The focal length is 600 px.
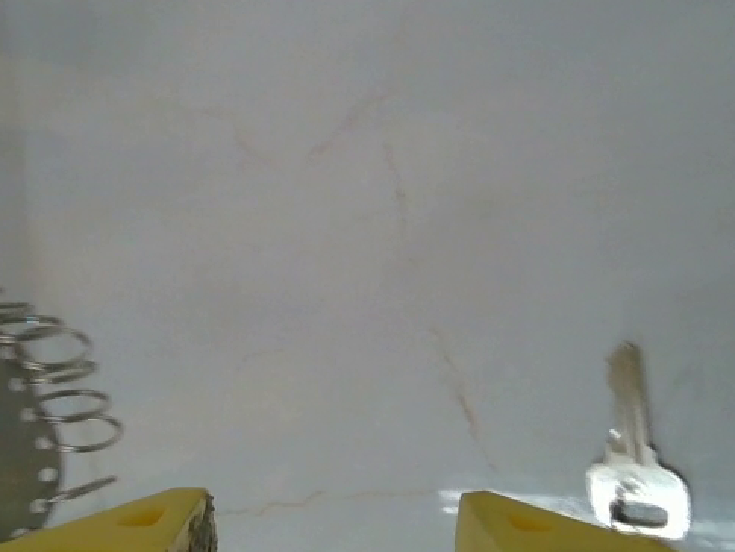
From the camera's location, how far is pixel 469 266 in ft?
0.623

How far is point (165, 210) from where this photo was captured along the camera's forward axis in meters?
0.285

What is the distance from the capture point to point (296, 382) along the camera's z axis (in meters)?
0.241

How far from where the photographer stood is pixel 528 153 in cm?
17.6

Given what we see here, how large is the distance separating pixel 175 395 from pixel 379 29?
19.8cm

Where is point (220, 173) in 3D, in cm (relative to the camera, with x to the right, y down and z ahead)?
(-6.4, -4.4, 25.8)

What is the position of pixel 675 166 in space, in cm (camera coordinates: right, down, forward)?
(7.6, -2.7, 15.4)

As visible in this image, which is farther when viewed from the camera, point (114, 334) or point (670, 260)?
point (114, 334)

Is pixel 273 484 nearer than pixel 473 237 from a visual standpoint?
No

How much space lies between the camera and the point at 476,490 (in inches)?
7.65

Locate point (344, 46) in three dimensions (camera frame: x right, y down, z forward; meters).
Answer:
(-0.008, -0.080, 0.213)

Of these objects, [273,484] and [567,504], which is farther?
[273,484]

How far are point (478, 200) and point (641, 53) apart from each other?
5.7cm

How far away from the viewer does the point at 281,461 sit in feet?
0.823

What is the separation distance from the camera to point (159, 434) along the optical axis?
1.007 ft

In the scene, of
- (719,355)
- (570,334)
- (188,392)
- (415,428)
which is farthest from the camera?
(188,392)

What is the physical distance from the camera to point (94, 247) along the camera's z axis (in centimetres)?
33.1

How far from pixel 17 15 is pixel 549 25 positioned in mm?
347

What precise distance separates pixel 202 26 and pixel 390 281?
0.144 metres

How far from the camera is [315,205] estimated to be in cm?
22.6

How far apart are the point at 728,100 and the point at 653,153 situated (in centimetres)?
1.9

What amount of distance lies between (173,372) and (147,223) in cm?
7.6

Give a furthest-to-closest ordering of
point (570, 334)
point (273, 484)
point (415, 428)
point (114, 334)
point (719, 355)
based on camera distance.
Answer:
point (114, 334) → point (273, 484) → point (415, 428) → point (570, 334) → point (719, 355)
